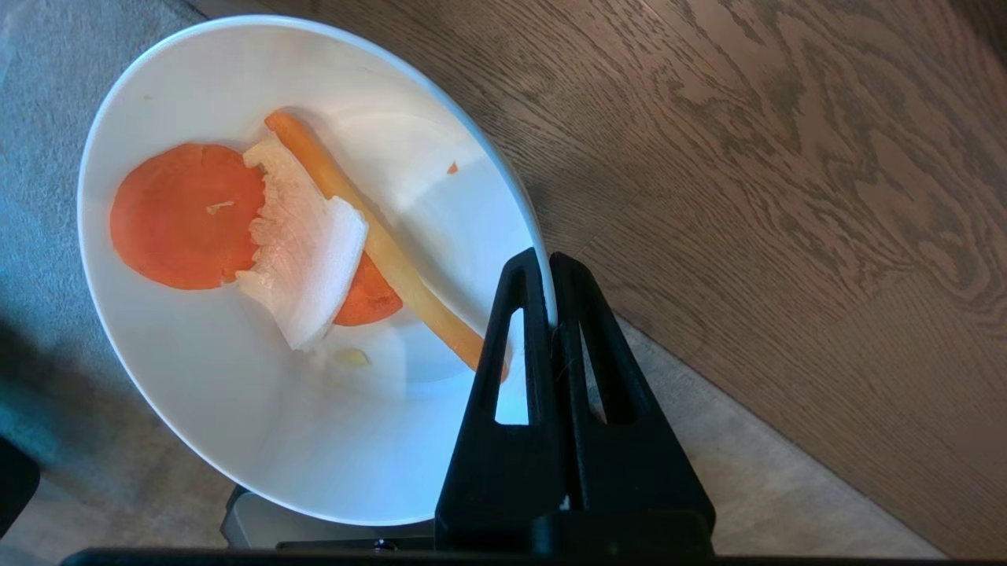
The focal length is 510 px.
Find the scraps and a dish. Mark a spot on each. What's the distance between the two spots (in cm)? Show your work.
Scraps: at (260, 237), depth ≈ 15.2 cm
Dish: at (236, 424), depth ≈ 14.7 cm
Offset across the image ≈ 5.6 cm
Depth offset = 15.2 - 14.7 = 0.5 cm
Distance = √(offset across the image² + depth offset²) = √(5.6² + 0.5²) = 5.6 cm
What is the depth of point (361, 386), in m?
0.167
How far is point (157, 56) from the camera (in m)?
0.103
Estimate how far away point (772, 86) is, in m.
0.489
